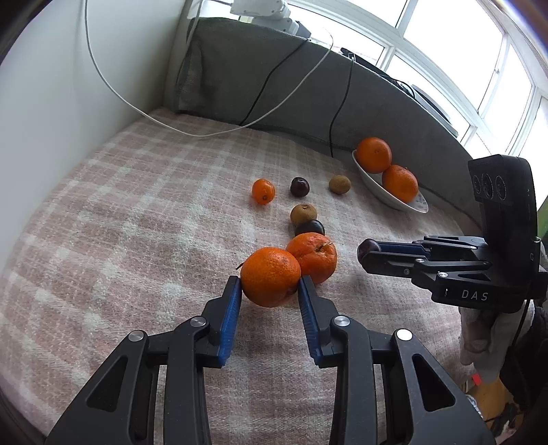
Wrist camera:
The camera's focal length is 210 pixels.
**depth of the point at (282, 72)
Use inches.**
Measured from the camera, the point at (282, 72) is 11.5 inches away.

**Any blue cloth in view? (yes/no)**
no

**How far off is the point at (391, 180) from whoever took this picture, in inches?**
The point at (391, 180) is at a depth of 12.0 inches.

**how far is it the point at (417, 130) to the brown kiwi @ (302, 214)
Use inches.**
The distance of the point at (417, 130) from the brown kiwi @ (302, 214) is about 14.8 inches.

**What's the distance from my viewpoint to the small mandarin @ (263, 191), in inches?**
The distance from the camera to the small mandarin @ (263, 191) comes out to 8.0 inches.

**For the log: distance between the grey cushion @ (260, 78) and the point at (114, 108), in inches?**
Measured point to point, the grey cushion @ (260, 78) and the point at (114, 108) are 9.5 inches apart.

